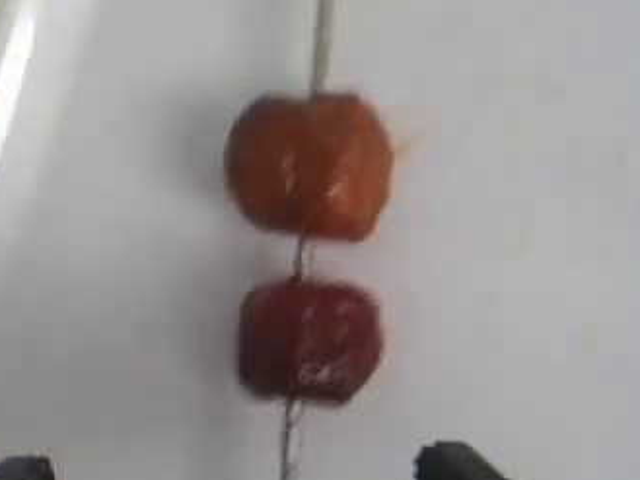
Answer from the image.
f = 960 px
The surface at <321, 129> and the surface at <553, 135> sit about 3.8 centimeters from each other.
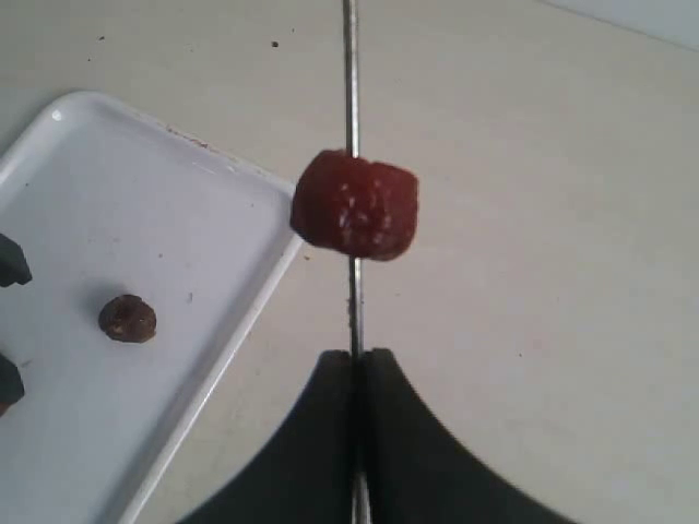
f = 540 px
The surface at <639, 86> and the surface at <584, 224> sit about 10.8 centimeters from each other.
